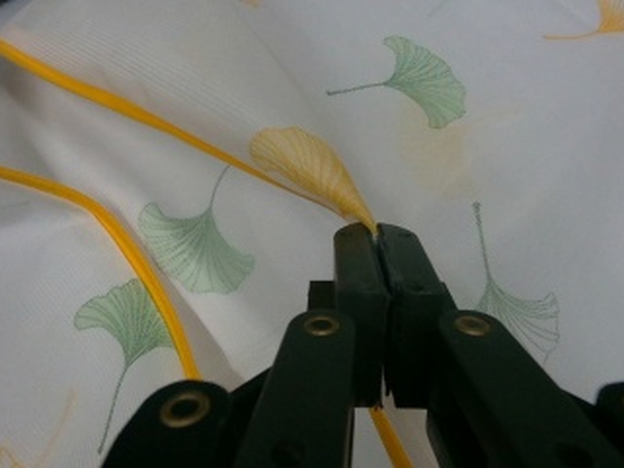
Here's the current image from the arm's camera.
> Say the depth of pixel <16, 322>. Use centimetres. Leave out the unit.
17.1
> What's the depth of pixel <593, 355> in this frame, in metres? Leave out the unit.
0.156
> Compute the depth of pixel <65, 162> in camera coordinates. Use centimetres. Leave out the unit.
18.8
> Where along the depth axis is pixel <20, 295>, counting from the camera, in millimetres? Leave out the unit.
174
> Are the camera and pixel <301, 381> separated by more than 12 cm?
no
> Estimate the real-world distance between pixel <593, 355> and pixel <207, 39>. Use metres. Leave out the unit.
0.196
